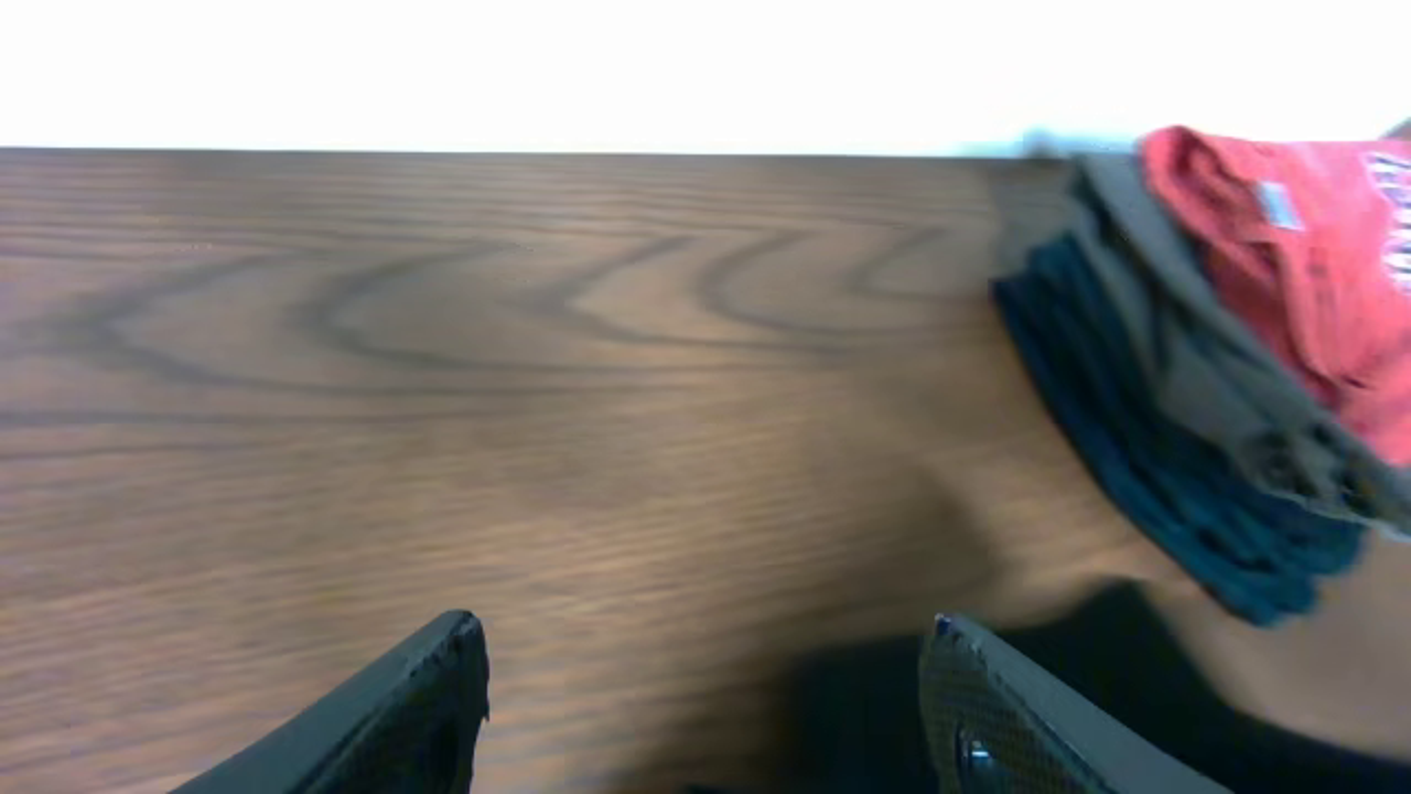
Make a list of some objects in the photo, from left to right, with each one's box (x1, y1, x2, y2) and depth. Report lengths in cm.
dark blue folded cloth: [992, 236, 1365, 626]; 43.2 cm
gray folded cloth: [1071, 154, 1411, 538]; 40.1 cm
red folded cloth: [1142, 128, 1411, 465]; 41.1 cm

